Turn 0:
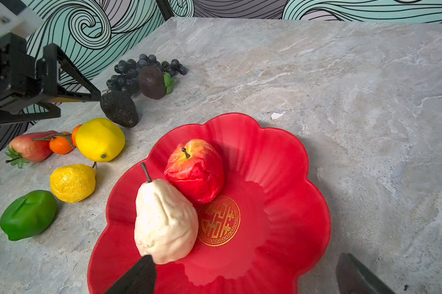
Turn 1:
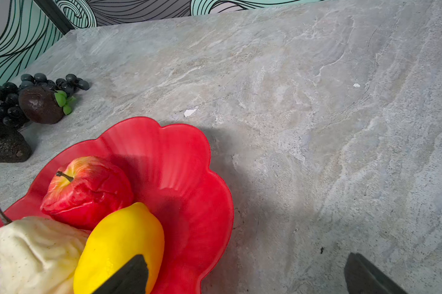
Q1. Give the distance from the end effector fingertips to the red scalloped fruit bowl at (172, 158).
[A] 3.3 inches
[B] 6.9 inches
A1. [B]

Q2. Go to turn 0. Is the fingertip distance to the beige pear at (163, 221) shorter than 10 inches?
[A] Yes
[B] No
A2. [A]

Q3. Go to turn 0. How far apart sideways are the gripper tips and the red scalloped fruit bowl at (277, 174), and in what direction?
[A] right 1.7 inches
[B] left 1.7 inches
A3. [A]

